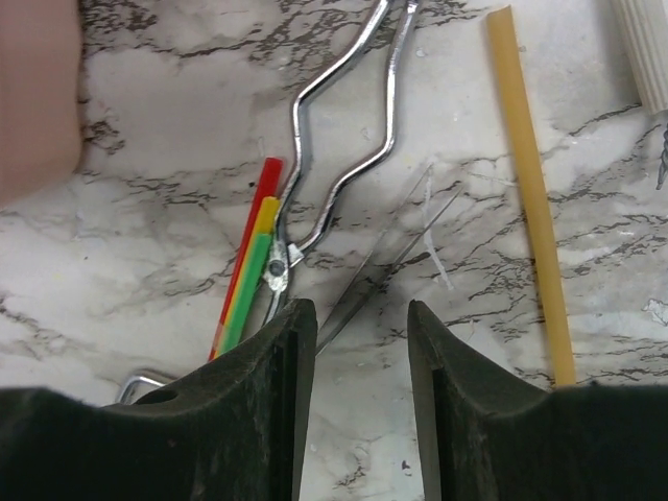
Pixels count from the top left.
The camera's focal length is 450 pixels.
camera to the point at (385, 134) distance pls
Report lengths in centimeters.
14.3 centimeters

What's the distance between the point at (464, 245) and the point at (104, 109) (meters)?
0.130 meters

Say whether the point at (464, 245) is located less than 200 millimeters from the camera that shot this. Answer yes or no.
yes

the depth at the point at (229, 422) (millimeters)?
66 millimeters

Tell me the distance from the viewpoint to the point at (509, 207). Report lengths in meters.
0.144 meters

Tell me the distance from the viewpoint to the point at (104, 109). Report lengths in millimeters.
159 millimeters

